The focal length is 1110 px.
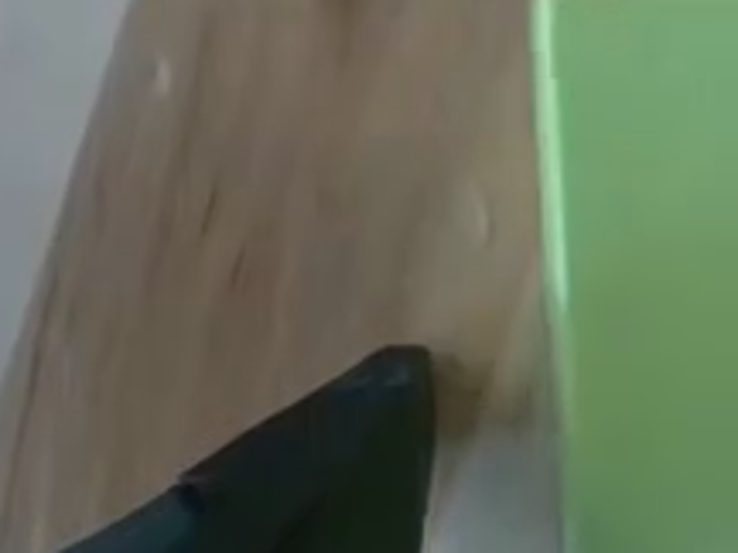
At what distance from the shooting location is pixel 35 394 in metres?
0.103

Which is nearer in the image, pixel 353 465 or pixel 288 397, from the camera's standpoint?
pixel 353 465

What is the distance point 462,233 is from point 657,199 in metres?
0.019

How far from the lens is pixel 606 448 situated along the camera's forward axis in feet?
0.290

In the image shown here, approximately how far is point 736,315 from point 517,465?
0.026 m

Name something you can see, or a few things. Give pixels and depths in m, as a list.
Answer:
- yellow-green bar (719, 302): 0.085 m

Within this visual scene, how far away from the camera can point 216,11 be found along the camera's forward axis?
3.76 inches

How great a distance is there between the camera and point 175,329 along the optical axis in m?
0.101

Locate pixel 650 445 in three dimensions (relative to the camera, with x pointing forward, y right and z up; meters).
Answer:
(0.088, 0.023, -0.014)

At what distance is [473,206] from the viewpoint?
0.316 ft

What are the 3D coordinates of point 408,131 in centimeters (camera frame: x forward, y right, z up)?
(9.6, 0.4, 1.2)

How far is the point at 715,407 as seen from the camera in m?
0.087

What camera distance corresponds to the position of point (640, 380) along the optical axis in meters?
0.087

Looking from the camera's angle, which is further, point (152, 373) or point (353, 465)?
point (152, 373)

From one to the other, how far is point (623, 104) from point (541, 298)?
21 millimetres

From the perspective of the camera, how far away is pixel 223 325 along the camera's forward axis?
10.0cm
